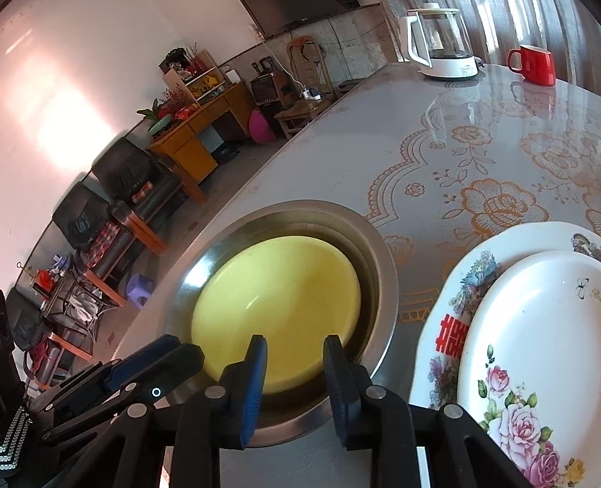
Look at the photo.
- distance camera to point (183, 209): 2.500 m
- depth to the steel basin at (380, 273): 0.130 m
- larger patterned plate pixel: (448, 316)
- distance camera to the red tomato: red tomato not visible
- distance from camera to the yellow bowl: 0.184 m
